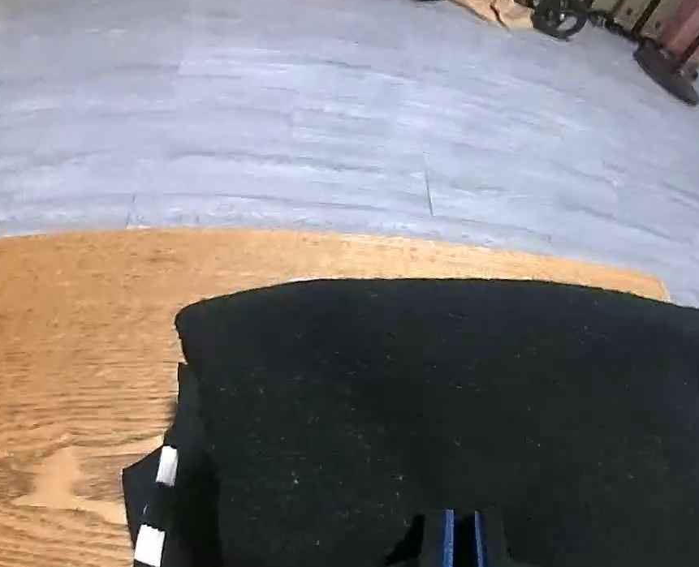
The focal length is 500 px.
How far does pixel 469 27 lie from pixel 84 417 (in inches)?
66.21

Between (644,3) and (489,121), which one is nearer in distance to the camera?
(489,121)

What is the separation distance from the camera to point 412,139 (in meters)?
1.132

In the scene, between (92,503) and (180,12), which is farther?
(180,12)

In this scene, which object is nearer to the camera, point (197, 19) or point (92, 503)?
point (92, 503)

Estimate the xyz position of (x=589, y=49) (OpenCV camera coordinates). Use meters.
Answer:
(0.913, -1.035, 1.769)

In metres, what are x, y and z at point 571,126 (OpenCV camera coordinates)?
(0.628, -0.502, 1.360)

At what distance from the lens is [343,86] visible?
3.892 feet

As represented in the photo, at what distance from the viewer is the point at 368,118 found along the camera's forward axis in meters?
1.138

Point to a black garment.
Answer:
[479,424]

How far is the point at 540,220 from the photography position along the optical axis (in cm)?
109.3

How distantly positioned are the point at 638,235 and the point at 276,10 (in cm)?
120.7

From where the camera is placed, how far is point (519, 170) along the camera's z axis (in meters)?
1.169

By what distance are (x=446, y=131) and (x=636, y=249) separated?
56.7 cm

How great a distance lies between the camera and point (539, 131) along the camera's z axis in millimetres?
1292

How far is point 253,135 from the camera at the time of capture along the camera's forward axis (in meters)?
1.032

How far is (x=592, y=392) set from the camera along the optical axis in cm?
15.3

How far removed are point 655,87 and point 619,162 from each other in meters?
0.856
